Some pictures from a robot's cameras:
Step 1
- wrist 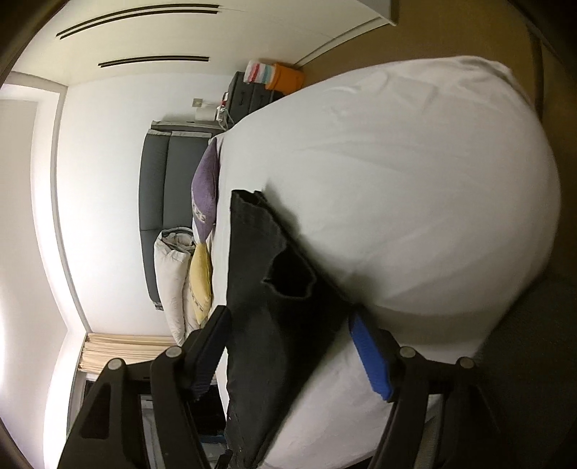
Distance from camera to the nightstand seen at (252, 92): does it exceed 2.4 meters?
No

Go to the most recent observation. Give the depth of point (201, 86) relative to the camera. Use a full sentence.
Point (201, 86) appears at a camera distance of 1.56 meters.

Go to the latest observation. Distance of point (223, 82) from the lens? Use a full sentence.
Looking through the camera, point (223, 82) is about 1.61 meters away.

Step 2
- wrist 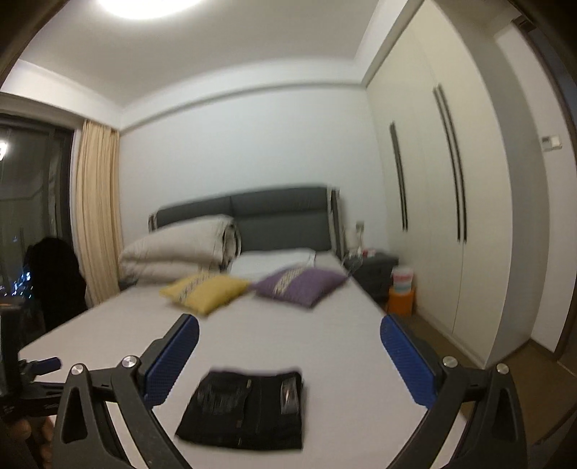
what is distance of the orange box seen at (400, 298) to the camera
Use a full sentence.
From the look of it, the orange box seen at (400, 298) is 1.68 meters from the camera.

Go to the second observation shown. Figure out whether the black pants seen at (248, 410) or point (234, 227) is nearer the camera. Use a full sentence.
Of point (234, 227) and the black pants seen at (248, 410), nearest the camera position is the black pants seen at (248, 410).

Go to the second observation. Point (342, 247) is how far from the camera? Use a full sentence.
Point (342, 247) sits 2.08 meters from the camera.

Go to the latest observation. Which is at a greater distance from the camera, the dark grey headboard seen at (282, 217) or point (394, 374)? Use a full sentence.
Out of the dark grey headboard seen at (282, 217) and point (394, 374), the one further from the camera is the dark grey headboard seen at (282, 217).

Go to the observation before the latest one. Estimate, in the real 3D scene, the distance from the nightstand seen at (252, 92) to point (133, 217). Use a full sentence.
Going straight from the nightstand seen at (252, 92) to point (133, 217) covers 1.63 meters.

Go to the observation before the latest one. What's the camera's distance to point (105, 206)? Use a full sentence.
The estimated depth of point (105, 206) from the camera is 1.64 meters.

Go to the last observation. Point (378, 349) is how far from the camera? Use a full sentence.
The z-distance from the camera to point (378, 349) is 0.56 meters.

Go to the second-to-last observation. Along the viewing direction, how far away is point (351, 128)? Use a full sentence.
The camera is separated from point (351, 128) by 0.13 meters.

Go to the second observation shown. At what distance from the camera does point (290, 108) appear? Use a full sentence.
The range from the camera to point (290, 108) is 2.02 meters.

